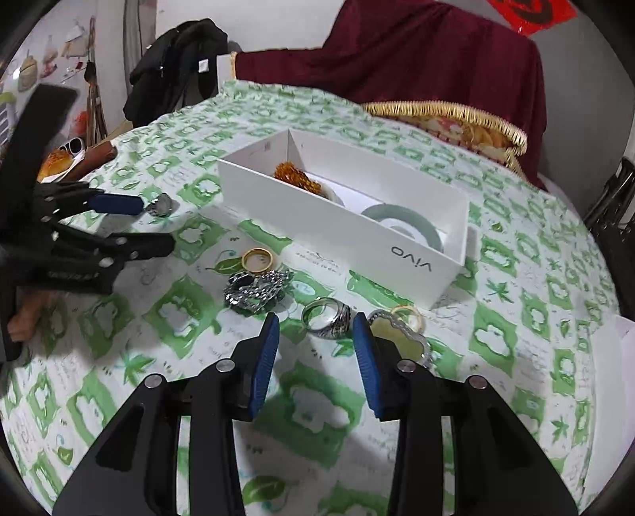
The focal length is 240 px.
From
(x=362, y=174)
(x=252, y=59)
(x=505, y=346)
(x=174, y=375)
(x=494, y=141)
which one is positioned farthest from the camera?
(x=252, y=59)

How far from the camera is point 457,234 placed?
5.94 inches

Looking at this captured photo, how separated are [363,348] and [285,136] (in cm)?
21.3

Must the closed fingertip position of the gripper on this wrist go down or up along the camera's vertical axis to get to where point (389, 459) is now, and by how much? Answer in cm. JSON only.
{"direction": "down", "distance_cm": 6.0}

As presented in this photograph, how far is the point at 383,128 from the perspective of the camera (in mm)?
373

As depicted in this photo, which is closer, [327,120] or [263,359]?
[263,359]

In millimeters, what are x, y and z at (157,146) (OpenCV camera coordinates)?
(-243, -174, 286)

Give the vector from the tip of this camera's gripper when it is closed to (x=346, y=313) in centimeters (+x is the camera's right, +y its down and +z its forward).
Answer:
(1.6, -0.7, 0.3)

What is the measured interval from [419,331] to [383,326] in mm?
27

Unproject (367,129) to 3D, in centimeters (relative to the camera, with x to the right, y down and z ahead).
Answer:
(8.6, -21.9, 36.2)

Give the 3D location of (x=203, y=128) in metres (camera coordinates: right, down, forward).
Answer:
(-0.189, -0.221, 0.334)

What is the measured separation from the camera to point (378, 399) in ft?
0.202

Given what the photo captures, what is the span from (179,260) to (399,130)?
40.1 centimetres

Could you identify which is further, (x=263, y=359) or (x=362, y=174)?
(x=362, y=174)

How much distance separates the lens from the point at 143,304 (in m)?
0.128

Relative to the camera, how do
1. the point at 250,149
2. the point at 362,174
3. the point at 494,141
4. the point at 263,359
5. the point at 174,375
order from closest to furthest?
the point at 263,359
the point at 174,375
the point at 250,149
the point at 362,174
the point at 494,141

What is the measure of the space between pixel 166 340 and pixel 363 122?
440 mm

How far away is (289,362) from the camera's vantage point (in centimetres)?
11.9

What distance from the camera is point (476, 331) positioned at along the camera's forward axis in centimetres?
13.5

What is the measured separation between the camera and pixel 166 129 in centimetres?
33.9

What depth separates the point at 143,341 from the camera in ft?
0.366

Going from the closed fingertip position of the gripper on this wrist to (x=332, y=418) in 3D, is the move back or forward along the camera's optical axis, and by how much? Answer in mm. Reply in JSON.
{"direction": "back", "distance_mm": 29}

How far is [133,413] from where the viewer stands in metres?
0.042

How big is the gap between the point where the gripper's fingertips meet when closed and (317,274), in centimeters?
4.0

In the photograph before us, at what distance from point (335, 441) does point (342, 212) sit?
122 mm

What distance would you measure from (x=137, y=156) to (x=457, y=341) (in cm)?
43.1

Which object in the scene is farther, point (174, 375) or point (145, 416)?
point (174, 375)
